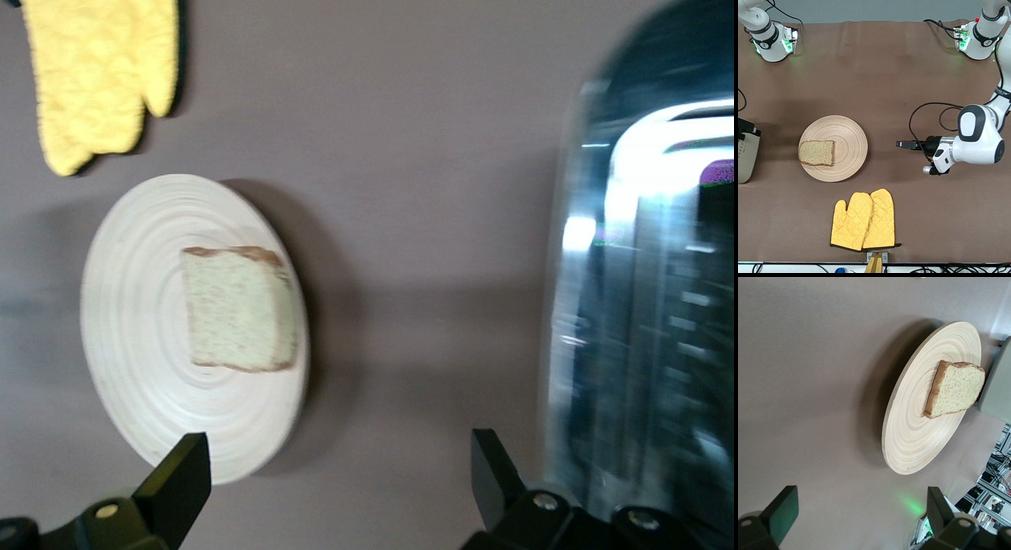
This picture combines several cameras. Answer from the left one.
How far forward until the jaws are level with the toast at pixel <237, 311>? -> 22.6 centimeters
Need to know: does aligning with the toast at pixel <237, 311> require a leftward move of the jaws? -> yes
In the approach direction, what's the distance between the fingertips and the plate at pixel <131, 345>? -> 32.2 centimeters
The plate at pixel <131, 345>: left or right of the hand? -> left
